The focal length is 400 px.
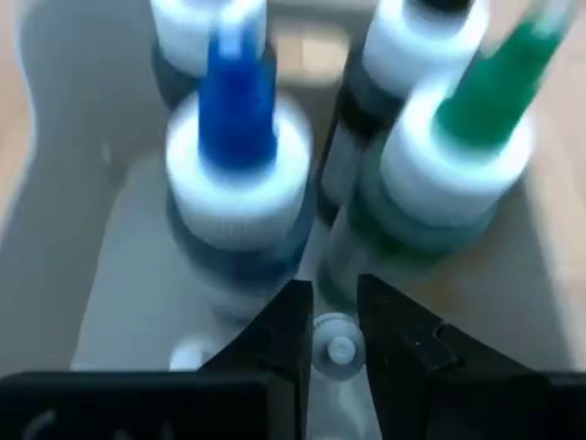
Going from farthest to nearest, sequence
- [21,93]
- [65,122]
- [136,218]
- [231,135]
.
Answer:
[21,93] > [136,218] > [65,122] > [231,135]

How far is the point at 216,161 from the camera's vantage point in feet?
0.23

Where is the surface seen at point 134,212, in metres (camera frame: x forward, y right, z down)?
(0.170, -0.068, -0.003)

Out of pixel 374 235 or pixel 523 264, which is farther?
pixel 523 264

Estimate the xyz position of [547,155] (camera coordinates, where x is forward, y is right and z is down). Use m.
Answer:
(0.207, 0.134, -0.034)

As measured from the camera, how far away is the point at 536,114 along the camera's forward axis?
0.22 meters

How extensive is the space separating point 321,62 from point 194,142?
16.9cm

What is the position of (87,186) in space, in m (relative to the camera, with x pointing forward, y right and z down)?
(0.148, -0.077, -0.013)

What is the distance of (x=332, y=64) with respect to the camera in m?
0.22

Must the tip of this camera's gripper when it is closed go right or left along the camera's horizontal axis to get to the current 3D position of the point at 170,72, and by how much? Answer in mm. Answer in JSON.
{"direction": "left", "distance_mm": 42}

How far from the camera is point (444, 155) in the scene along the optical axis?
0.08 m

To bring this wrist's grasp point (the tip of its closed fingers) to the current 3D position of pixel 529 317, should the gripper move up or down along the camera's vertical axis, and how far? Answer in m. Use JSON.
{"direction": "down", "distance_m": 0.021}

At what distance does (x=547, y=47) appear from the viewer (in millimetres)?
58

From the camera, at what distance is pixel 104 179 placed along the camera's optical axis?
0.16 metres

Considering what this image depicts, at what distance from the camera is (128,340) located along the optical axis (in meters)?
0.15

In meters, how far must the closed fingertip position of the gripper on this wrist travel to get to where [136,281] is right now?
0.09

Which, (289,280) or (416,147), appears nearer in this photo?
(416,147)

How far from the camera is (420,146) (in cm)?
7.7

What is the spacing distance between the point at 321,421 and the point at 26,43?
0.15 meters

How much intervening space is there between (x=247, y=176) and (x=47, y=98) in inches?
3.53

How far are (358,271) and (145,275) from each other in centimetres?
8.9

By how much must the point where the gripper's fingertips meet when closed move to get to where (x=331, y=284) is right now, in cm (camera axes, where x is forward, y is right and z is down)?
(3.1, 0.2, 0.3)

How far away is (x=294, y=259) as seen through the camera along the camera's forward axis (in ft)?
0.32

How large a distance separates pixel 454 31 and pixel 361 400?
0.403 ft

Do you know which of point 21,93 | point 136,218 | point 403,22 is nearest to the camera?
point 403,22
